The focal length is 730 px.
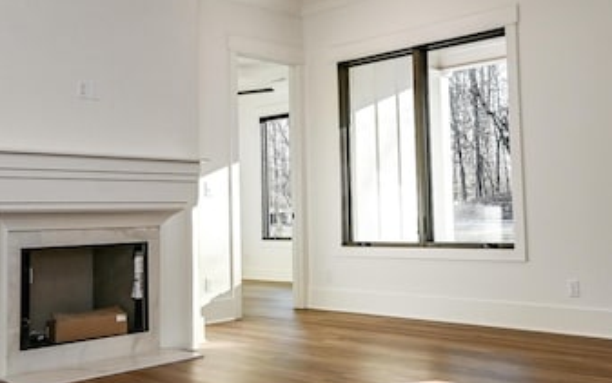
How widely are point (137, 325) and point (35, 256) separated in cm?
72

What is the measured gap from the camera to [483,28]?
17.7 feet

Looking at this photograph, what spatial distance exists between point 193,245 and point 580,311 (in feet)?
8.41

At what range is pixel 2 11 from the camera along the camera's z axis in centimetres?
388

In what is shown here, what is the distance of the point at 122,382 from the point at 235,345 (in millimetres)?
1105

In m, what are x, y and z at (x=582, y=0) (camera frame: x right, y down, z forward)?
(1.84, -1.27, 4.89)

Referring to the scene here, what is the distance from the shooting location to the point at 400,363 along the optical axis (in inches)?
157

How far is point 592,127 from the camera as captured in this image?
15.8 ft

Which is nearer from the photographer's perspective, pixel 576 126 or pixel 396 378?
pixel 396 378

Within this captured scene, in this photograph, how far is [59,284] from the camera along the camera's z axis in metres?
4.27

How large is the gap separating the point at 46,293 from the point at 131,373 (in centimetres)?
78

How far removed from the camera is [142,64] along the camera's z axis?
451cm

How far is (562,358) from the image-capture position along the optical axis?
13.4ft

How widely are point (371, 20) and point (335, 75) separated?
576 millimetres

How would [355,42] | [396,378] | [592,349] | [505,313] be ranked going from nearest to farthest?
[396,378]
[592,349]
[505,313]
[355,42]

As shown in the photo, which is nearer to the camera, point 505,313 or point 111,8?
point 111,8

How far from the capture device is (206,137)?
5697 mm

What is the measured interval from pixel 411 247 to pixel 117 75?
8.86 ft

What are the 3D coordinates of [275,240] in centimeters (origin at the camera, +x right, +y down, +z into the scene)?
(-41, 65, 968)

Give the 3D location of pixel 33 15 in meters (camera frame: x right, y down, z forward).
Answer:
(-1.52, -0.98, 4.01)

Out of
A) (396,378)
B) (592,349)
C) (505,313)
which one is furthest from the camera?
(505,313)

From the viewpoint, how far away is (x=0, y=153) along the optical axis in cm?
363
